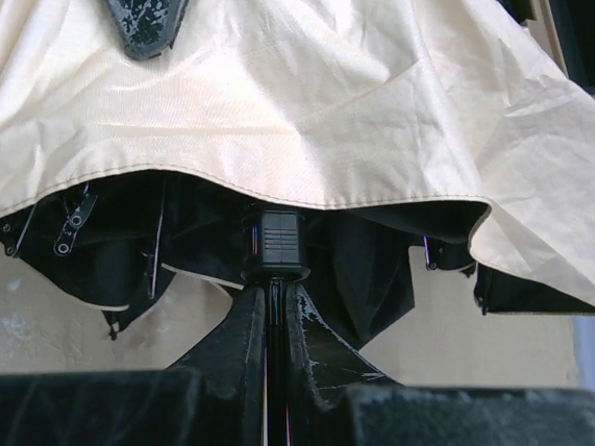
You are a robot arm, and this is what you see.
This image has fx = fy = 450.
Input: How far away from the viewer does the point at (211, 344) sit? Give it in m.
Output: Around 0.095 m.
Input: Given the point at (493, 153) and the point at (558, 60), return the one farther from the camera.
Output: The point at (558, 60).
Input: Which is farther away in this picture, the point at (159, 166) or the point at (562, 156)?
Output: The point at (562, 156).
Input: Can you tell how far the point at (9, 275) is from the camera? Give it in m.
Output: Around 0.311 m.
Input: Give the depth of the point at (558, 81) relative to the camera. Give it in m.
Output: Around 0.174 m.
